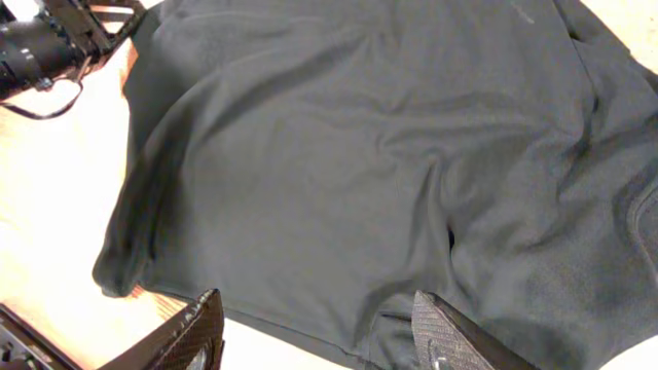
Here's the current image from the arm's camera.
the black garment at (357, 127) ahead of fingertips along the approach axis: 23.7 cm
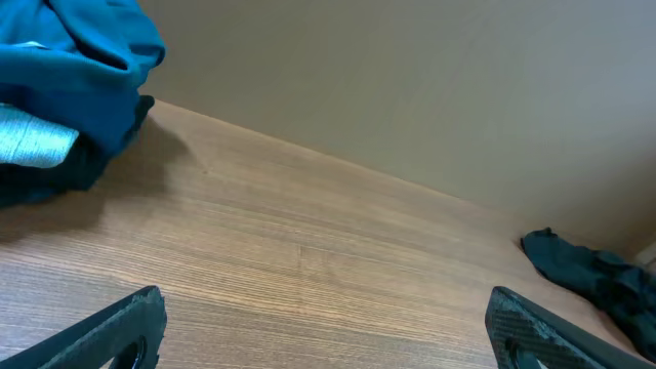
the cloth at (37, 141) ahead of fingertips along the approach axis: 16.9 cm
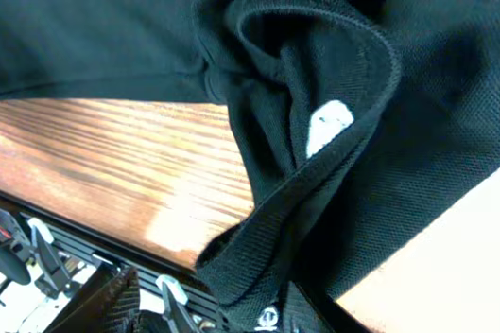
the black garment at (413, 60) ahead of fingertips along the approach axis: 4.9 cm
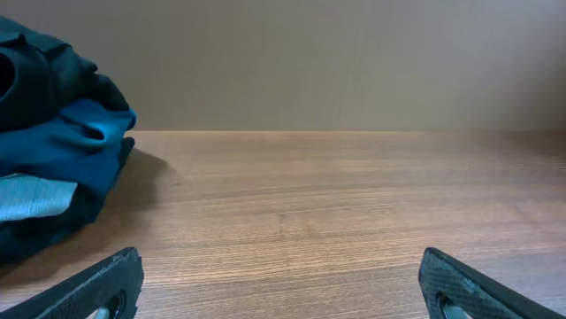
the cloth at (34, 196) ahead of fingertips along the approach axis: 15.7 cm
